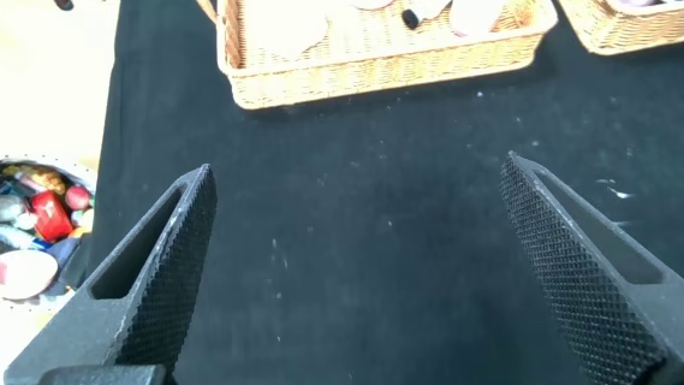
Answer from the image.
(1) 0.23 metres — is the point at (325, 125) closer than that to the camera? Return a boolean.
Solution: false
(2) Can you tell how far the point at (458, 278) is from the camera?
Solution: That's 39.0 centimetres.
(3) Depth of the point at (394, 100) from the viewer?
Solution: That's 49.4 centimetres.
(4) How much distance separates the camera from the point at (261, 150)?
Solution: It's 47.2 centimetres away.
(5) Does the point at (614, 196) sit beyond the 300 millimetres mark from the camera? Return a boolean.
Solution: true
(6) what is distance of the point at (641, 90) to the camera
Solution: Close to 47.8 centimetres.
